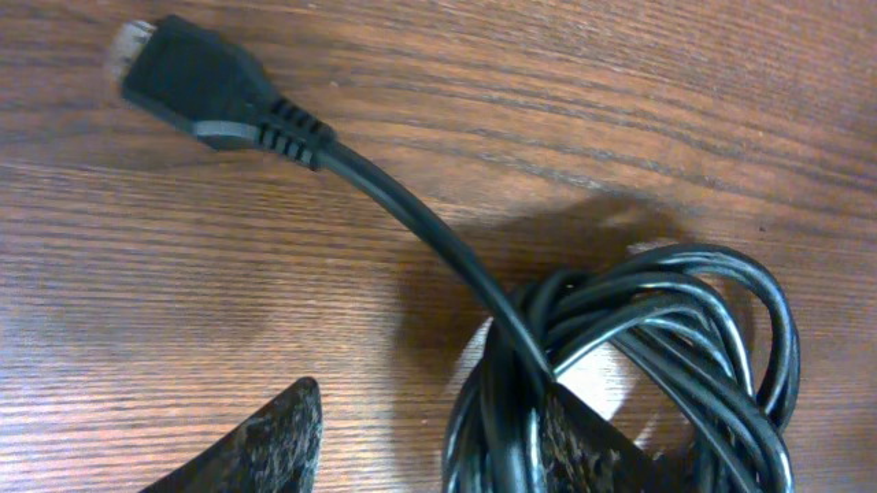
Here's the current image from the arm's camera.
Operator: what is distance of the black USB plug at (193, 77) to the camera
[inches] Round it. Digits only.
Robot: 4
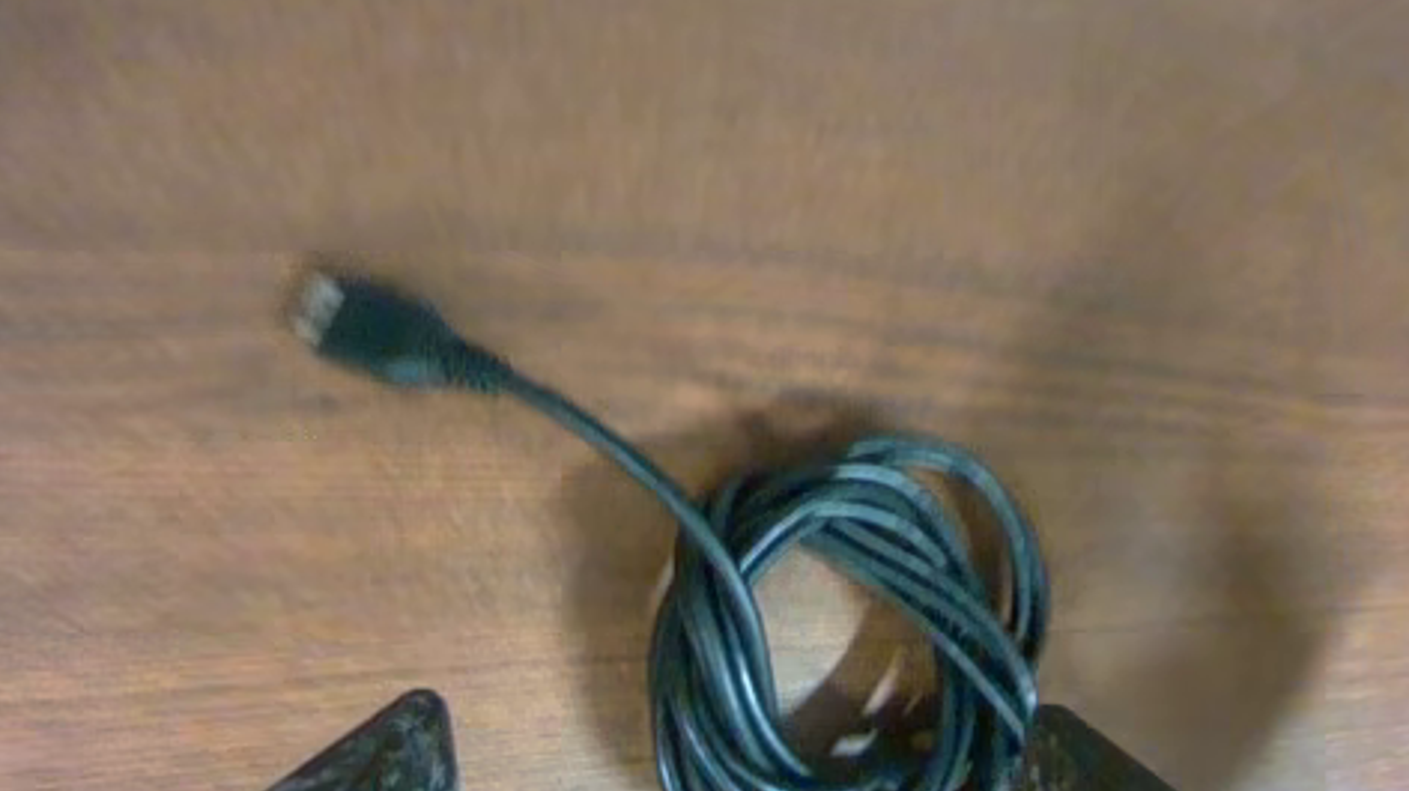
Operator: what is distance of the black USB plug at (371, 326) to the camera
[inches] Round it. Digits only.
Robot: 9
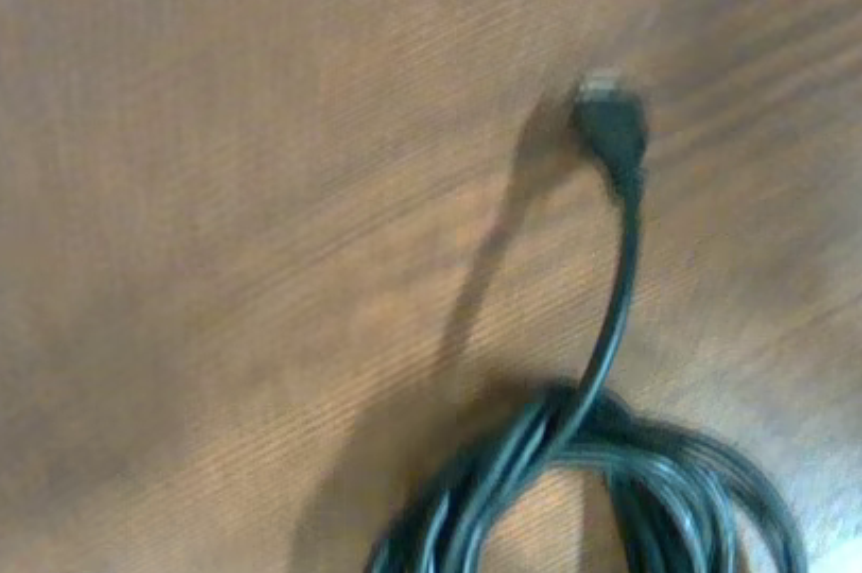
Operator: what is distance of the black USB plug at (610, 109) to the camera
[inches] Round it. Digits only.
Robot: 9
